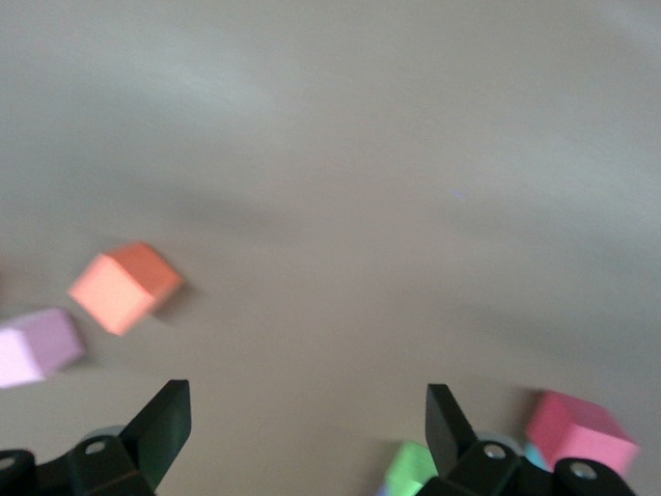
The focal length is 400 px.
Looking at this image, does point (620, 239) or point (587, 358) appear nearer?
point (620, 239)

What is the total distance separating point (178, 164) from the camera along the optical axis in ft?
1.368

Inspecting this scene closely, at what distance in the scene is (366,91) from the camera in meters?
0.379

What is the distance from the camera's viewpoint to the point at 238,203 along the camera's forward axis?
1.376 feet

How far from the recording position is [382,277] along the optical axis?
420 mm

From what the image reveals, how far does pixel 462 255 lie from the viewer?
1.329 feet

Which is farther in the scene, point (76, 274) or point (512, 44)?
point (76, 274)

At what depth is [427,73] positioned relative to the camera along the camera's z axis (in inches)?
14.55

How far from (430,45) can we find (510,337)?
30.1cm

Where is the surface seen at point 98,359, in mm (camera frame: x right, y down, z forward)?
(-283, 136, 486)

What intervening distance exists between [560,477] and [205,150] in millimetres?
396

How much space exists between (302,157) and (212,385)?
0.287m

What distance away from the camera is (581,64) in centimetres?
35.3

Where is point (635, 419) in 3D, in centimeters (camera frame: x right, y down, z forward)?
(32.9, 18.5, 42.5)

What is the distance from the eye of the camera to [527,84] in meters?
0.362

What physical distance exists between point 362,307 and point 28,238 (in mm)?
387

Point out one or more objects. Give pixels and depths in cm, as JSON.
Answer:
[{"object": "orange block", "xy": [125, 285], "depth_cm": 39.0}]

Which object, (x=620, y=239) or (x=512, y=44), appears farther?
(x=620, y=239)
